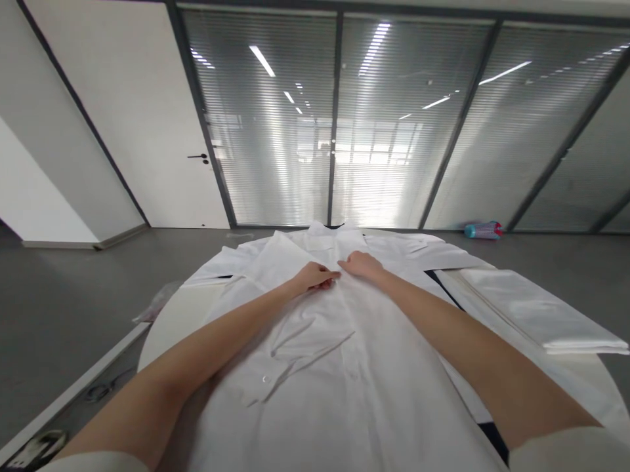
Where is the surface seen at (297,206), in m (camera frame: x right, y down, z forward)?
(-0.405, -0.886, 4.825)

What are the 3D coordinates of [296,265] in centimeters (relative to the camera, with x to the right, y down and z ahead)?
(-4.7, 10.5, 55.4)

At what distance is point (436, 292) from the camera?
0.445 m

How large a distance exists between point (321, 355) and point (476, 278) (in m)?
0.408

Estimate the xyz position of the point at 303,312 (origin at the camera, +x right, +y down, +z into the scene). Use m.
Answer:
(-0.021, 0.192, 0.394)

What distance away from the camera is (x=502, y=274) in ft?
1.545

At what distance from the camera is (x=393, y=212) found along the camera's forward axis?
2905 millimetres

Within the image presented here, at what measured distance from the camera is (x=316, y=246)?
0.631m

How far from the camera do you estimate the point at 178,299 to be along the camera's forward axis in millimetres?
449

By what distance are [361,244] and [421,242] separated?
0.193 metres

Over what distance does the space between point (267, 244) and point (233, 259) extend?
0.356 feet

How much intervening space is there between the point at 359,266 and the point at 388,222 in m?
2.424

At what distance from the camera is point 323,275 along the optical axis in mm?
462

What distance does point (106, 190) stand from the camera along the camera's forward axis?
215.8cm

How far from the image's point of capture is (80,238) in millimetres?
2178

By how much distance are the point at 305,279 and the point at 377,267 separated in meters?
0.150

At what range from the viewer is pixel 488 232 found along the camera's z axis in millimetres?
2206
